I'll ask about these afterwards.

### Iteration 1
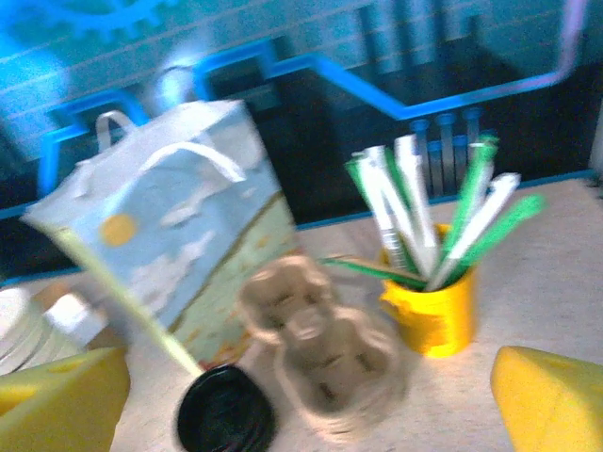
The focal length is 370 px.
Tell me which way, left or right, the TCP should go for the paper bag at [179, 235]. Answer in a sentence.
I'd say left.

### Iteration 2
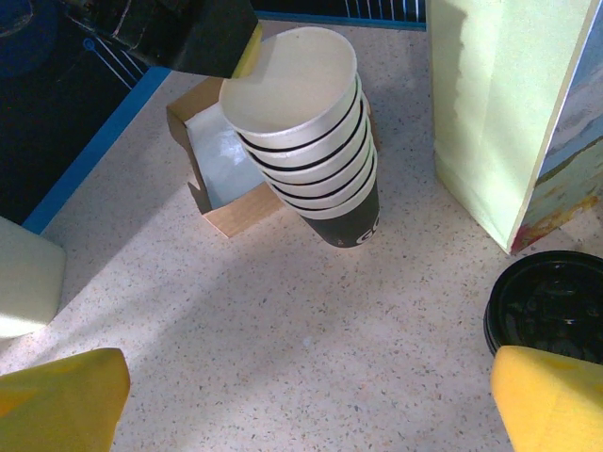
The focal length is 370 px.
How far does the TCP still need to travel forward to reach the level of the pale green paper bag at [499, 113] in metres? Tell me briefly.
Looks like 0.161 m.
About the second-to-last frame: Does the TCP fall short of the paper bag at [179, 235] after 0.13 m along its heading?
Yes
